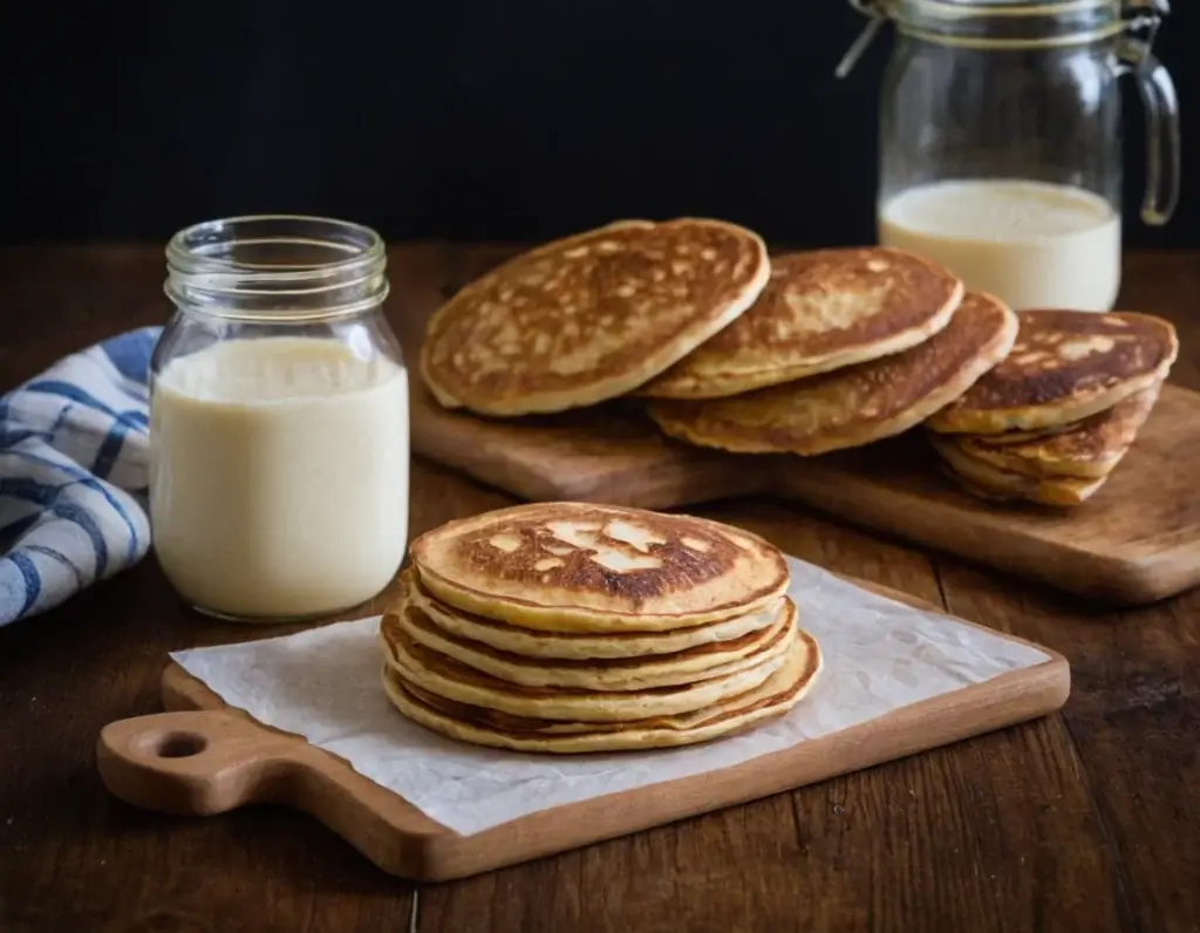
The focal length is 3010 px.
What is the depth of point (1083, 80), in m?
1.272
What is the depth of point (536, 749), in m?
0.854
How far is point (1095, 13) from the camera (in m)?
1.250
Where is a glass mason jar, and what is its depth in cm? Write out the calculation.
Location: (277, 422)
Endpoints: (277, 216), (280, 620)
Span in the image = √((280 - 277)² + (620 - 216)²) = 404 px
True span ≈ 13.0 cm
Depth = focal length · true span / span in the image = 3010 · 13.0 / 404 = 96.9 cm
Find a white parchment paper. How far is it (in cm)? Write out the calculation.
Location: (513, 781)
Endpoints: (190, 673), (1042, 660)
Span in the image = √((1042 - 190)² + (673 - 660)²) = 852 px
True span ≈ 25.4 cm
Depth = focal length · true span / span in the image = 3010 · 25.4 / 852 = 89.7 cm
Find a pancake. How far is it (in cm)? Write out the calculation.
Location: (613, 733)
Endpoints: (404, 715), (811, 686)
Span in the image = √((811 - 404)² + (715 - 686)²) = 408 px
True span ≈ 11.7 cm
Depth = focal length · true span / span in the image = 3010 · 11.7 / 408 = 86.3 cm
